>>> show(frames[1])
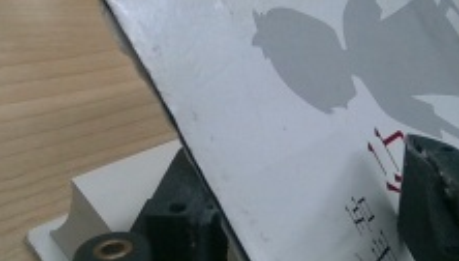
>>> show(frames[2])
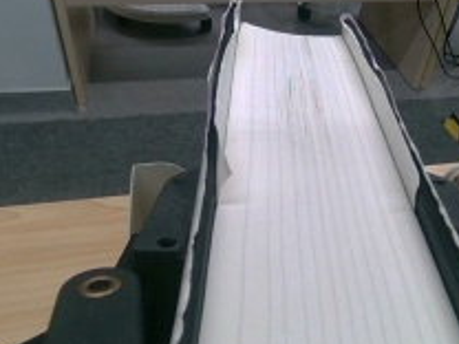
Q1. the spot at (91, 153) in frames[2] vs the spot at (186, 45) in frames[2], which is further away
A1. The spot at (186, 45) in frames[2].

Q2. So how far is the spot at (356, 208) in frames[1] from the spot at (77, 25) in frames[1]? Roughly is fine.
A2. 188 millimeters.

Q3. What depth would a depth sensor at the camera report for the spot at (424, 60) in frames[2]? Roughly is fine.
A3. 1598 millimeters.

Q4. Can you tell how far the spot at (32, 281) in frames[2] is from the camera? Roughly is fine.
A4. 350 millimeters.

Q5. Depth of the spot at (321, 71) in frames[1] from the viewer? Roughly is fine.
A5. 105 millimeters.

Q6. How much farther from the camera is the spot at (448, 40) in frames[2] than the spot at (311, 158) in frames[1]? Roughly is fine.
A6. 1594 millimeters.

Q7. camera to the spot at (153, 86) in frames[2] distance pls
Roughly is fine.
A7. 1694 millimeters.

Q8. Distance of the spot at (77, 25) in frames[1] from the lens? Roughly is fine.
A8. 234 millimeters.

